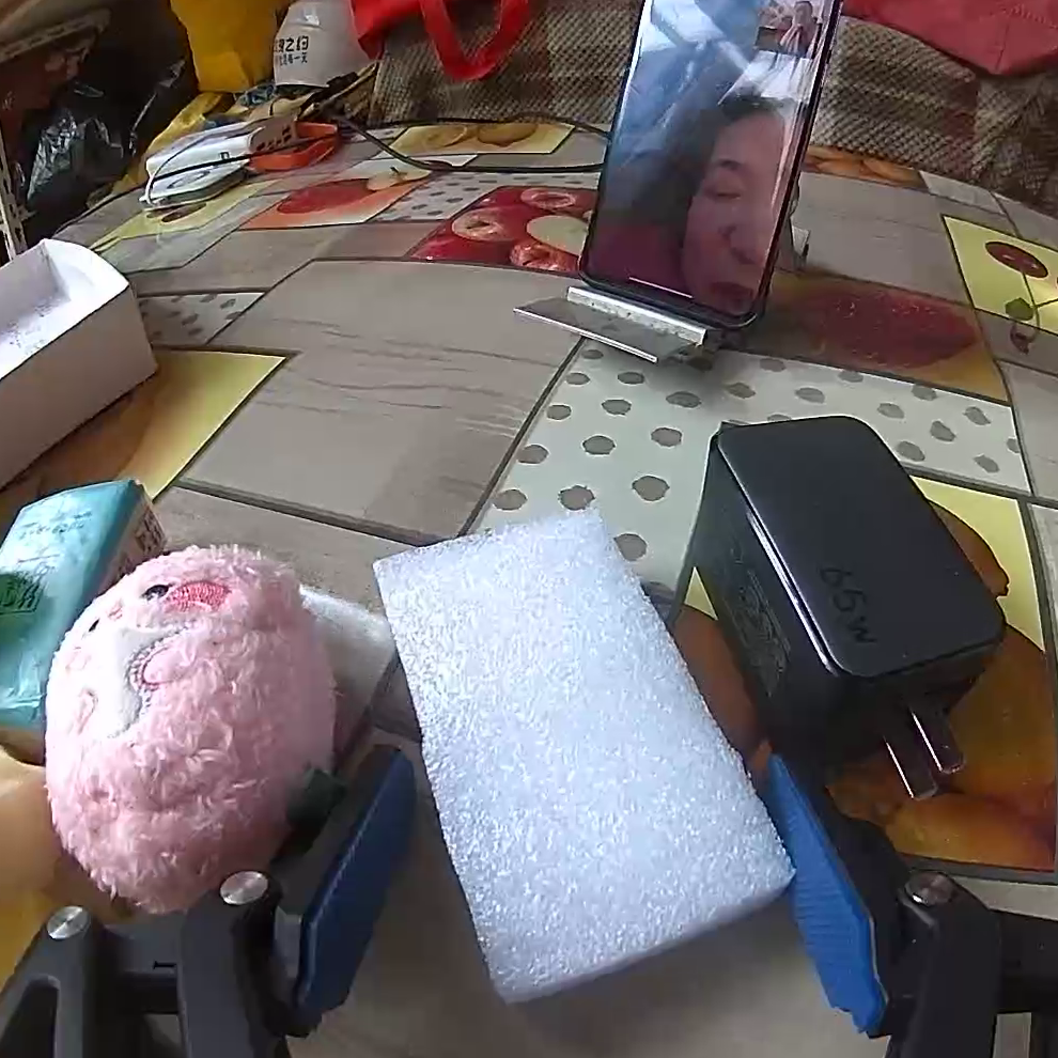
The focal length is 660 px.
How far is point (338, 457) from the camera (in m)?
0.183
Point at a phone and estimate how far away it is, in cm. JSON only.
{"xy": [734, 33], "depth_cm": 15.8}
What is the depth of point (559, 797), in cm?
10.0
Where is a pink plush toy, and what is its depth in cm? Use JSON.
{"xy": [188, 709], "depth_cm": 8.5}
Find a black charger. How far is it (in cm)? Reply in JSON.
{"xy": [859, 621], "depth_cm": 10.3}
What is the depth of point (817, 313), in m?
0.237
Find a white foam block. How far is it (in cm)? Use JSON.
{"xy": [604, 824], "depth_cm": 9.8}
